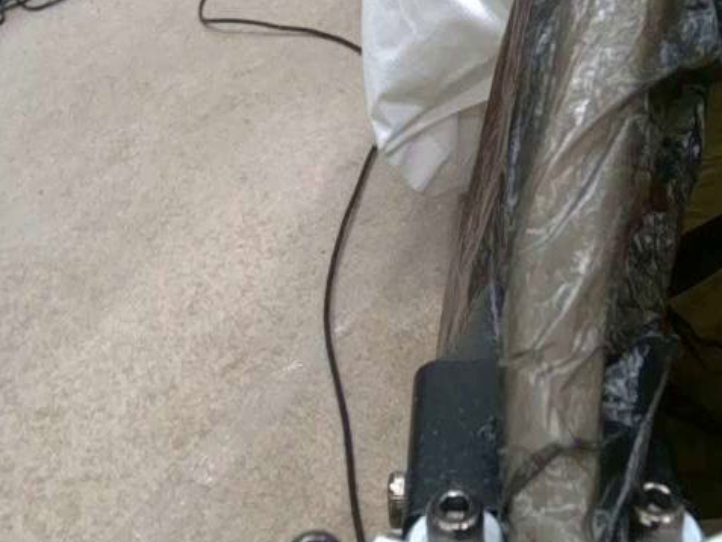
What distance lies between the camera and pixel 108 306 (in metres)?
0.815

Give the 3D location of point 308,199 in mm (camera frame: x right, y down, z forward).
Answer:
(-56, -60, 838)

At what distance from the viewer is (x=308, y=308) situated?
2.351ft

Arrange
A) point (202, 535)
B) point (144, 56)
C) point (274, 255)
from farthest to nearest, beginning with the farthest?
1. point (144, 56)
2. point (274, 255)
3. point (202, 535)

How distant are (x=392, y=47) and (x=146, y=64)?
31.62 inches

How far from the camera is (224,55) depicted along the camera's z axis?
1.156m

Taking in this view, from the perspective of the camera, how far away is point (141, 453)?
0.658m

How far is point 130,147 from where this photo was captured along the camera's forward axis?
103.5cm

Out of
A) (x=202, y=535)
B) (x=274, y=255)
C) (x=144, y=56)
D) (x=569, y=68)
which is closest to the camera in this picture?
(x=569, y=68)

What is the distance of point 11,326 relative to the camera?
842mm

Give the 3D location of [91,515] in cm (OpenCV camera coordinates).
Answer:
(-21.5, 14.9, 63.0)

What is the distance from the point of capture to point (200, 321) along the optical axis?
0.752 metres

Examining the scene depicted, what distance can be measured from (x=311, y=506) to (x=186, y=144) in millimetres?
536

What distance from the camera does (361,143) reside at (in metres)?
0.880

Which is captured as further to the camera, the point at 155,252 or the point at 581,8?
the point at 155,252

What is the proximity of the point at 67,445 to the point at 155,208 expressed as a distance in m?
0.284

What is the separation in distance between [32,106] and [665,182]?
123.6cm

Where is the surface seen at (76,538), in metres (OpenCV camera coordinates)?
(-0.224, 0.160, 0.620)

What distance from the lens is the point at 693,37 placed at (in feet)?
0.421

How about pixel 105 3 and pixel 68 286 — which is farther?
pixel 105 3

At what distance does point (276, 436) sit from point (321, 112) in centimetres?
41.8

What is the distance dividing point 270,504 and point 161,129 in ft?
1.894
